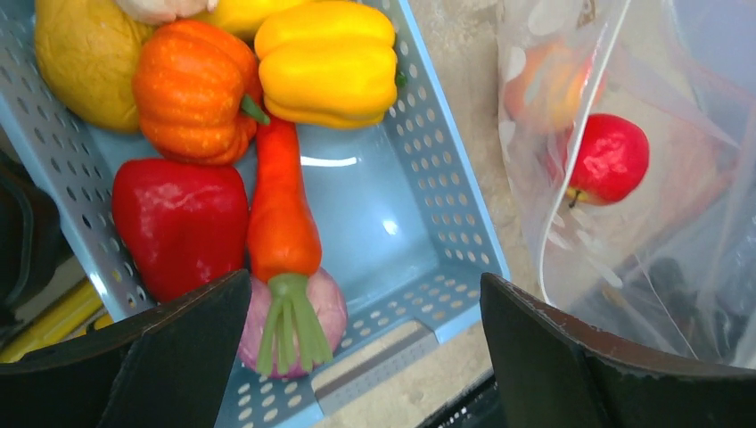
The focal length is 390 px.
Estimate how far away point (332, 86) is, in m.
0.218
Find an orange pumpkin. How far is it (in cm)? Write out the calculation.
Position in the image: (195, 84)
Endpoints: (136, 106), (259, 80)
Size in pixels = sqrt((259 - 136)^2 + (106 - 80)^2) = 126 px
True size: about 6.6 cm
Distance = focal length * true size / size in pixels = 390 * 6.6 / 126 = 20.4 cm
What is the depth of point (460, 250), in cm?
28.9
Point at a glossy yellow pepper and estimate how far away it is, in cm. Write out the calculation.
Position in the image: (324, 42)
Endpoints: (259, 64), (396, 64)
Size in pixels = 396 - 259 = 137 px
True size: about 7.7 cm
Distance = focal length * true size / size in pixels = 390 * 7.7 / 137 = 21.9 cm
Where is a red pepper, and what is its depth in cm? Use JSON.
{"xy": [179, 201], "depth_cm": 20.3}
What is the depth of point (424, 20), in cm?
32.3
